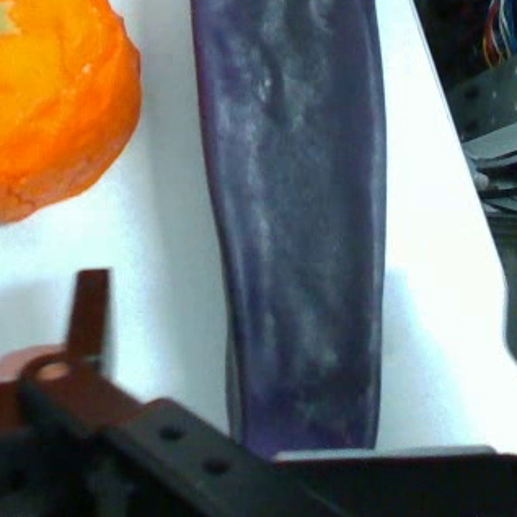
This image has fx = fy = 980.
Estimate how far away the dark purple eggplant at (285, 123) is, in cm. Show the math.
Real size ≈ 3.9 cm
Opposite edges: (203, 131), (384, 115)
Size in the image = √((384 - 203)² + (131 - 115)²) = 182 px
Distance from the camera = focal length × real size / size in the image = 980 × 3.9 / 182 = 21.0 cm
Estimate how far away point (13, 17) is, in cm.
18.6
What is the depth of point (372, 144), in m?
0.212
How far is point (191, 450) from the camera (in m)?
0.110
